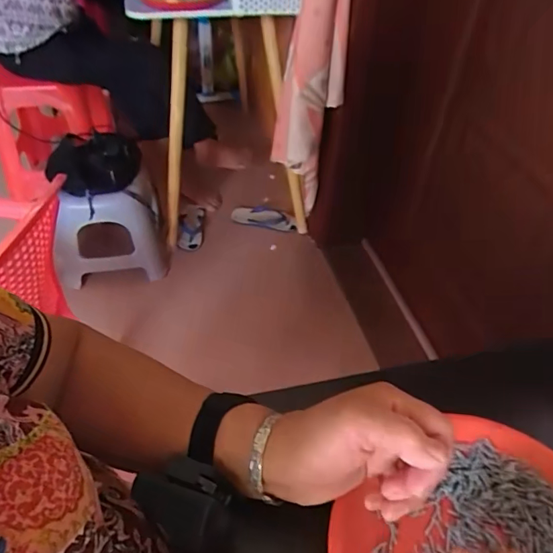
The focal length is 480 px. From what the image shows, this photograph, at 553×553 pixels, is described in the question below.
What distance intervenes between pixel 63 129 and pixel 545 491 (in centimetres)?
191.7

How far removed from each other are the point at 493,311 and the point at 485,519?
3.945 ft

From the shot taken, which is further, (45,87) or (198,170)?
(198,170)

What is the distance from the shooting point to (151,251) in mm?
1399

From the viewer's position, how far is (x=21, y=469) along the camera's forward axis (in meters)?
0.251

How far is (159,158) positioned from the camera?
4.902 ft

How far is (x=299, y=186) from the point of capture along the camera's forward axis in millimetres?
1514

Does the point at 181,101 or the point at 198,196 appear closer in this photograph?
the point at 181,101

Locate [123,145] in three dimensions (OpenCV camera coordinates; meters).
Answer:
(-0.429, -0.367, 1.330)

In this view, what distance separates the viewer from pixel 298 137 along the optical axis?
4.083 ft

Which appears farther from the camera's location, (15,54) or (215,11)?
(15,54)

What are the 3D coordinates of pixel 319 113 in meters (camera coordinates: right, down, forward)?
(0.107, -0.412, 1.200)

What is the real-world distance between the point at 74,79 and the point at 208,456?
4.292 feet

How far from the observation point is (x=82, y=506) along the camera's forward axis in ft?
0.874

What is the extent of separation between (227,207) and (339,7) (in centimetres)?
85.9

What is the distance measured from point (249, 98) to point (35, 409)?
71.64 inches

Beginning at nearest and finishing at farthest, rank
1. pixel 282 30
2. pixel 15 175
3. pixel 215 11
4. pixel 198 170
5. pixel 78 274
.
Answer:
pixel 215 11
pixel 282 30
pixel 78 274
pixel 15 175
pixel 198 170

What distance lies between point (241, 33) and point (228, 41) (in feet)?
1.718

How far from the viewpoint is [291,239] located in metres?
1.665

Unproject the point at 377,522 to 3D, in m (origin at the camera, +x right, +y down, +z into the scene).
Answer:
(0.071, 0.172, 0.333)

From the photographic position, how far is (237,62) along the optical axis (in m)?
2.122

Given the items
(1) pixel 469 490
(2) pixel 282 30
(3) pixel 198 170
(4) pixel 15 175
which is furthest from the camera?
(3) pixel 198 170

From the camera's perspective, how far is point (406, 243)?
1542 mm
